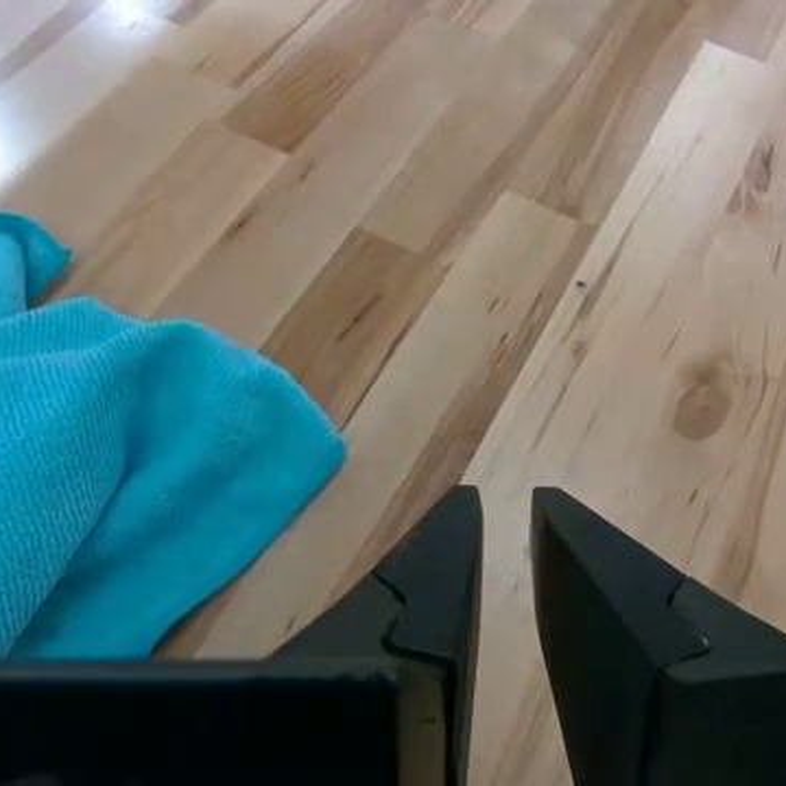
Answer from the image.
The Euclidean distance from the gripper fingertips to the blue-teal cloth near (33, 470) is 0.14m.
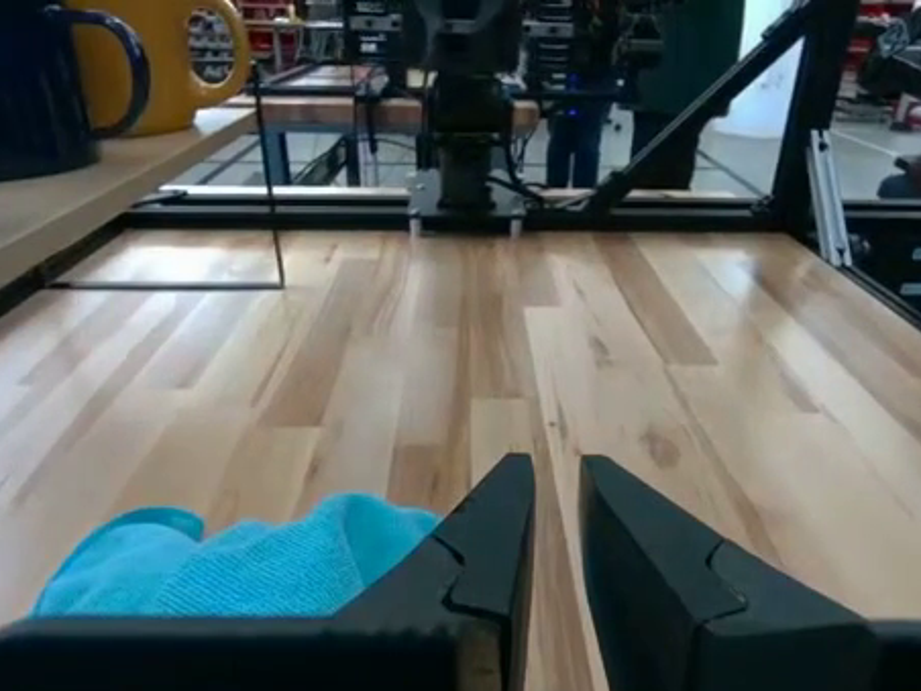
The Euclidean distance from the gripper fingertips to the amber mug near (182, 92) is 0.42m.
